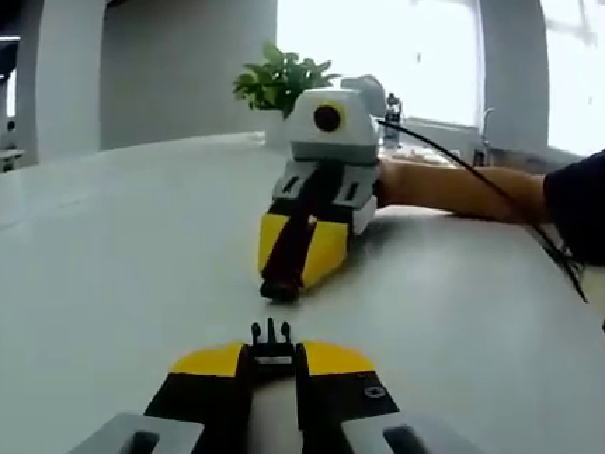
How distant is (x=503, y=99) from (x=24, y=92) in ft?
14.63

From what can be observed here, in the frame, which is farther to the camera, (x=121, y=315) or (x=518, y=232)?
(x=518, y=232)

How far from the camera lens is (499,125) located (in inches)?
74.94

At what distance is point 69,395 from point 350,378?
0.12 meters

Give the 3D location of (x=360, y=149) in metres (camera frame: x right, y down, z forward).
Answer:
(0.052, -0.067, 0.254)

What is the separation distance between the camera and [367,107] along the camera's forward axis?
245 mm

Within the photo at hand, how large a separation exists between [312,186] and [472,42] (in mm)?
2590

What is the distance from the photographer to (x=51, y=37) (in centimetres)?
165.6

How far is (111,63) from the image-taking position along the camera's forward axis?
2.95 m

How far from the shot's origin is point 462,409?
0.10 m

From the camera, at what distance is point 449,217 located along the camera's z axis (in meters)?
0.36

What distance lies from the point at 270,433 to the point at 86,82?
3564 mm

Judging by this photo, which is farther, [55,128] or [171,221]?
[55,128]

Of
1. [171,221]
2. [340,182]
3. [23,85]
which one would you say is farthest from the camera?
[23,85]

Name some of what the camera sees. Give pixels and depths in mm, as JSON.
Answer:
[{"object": "white tabletop", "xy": [11, 274], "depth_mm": 151}]

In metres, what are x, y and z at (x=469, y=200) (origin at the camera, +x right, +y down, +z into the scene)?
(0.216, -0.030, 0.340)

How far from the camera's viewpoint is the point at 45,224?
25.1cm

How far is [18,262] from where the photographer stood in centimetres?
17.0
